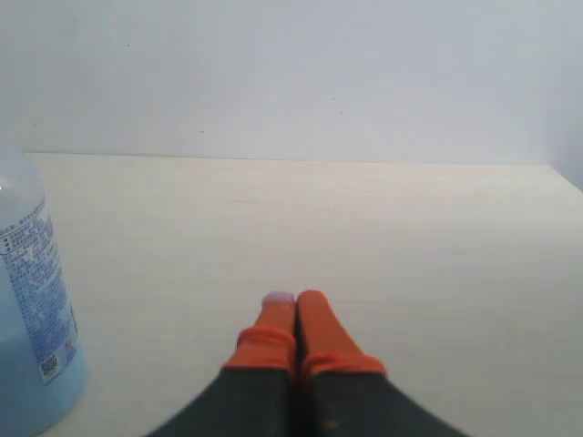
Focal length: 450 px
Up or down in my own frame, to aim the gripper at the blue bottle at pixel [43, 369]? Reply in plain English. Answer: In the gripper's own frame, pointing straight at the blue bottle at pixel [43, 369] requires the gripper to move down.
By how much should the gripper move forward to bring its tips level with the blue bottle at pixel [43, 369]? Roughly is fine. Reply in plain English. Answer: Along where the gripper points, the separation between its tips and the blue bottle at pixel [43, 369] is 13 cm.
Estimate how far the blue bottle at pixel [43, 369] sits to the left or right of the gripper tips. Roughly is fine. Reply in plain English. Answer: With respect to the gripper tips, the lateral displacement of the blue bottle at pixel [43, 369] is 16 cm to the left.
